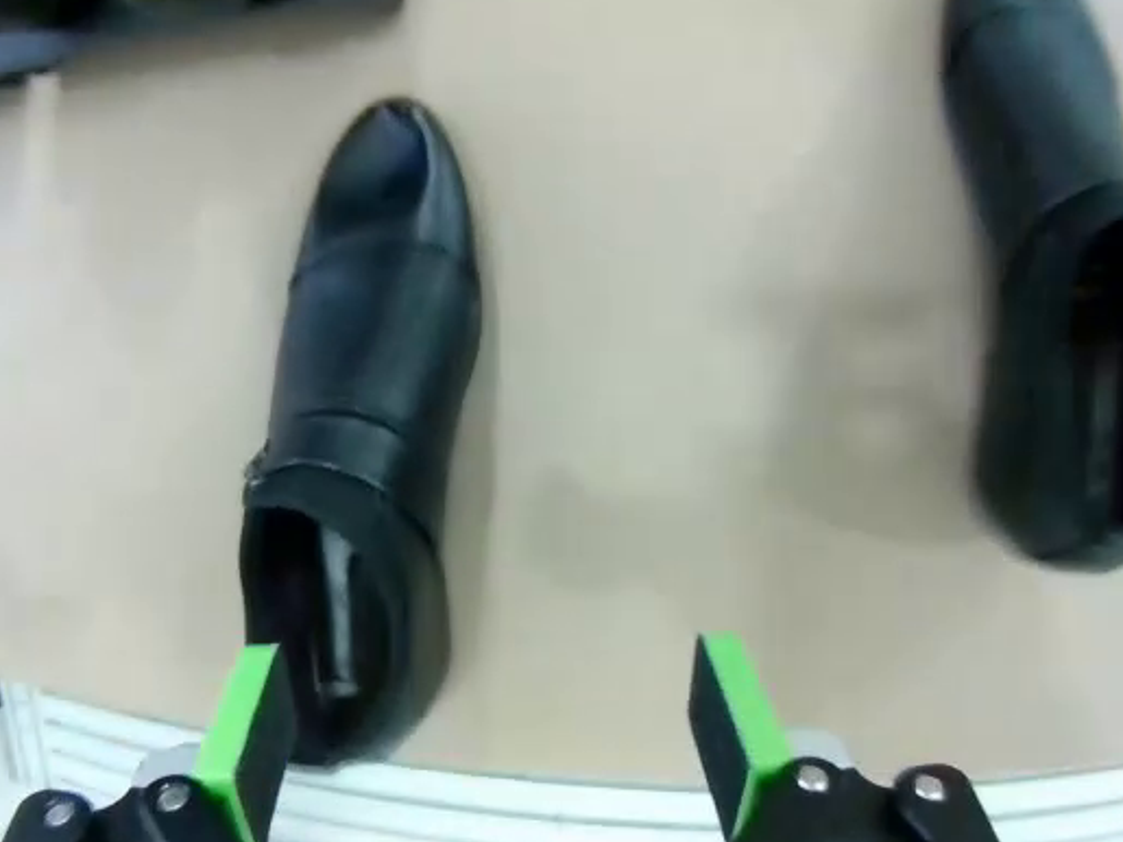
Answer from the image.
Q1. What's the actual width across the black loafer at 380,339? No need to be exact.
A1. around 3 in

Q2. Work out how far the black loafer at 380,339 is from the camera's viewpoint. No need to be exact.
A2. around 11 in

